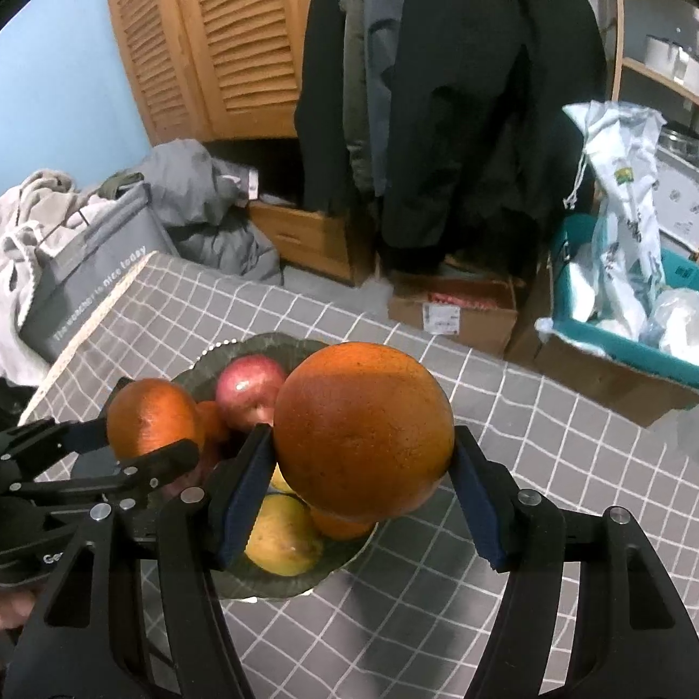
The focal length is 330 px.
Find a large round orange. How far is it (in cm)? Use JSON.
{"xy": [364, 433], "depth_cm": 9.0}
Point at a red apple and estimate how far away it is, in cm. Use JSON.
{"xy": [250, 382], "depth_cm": 26.5}
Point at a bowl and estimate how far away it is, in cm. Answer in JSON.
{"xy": [241, 581], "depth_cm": 22.1}
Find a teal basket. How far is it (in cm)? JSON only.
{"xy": [623, 350], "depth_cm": 34.2}
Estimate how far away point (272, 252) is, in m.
0.892
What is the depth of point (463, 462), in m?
0.092
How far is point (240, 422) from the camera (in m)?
0.270
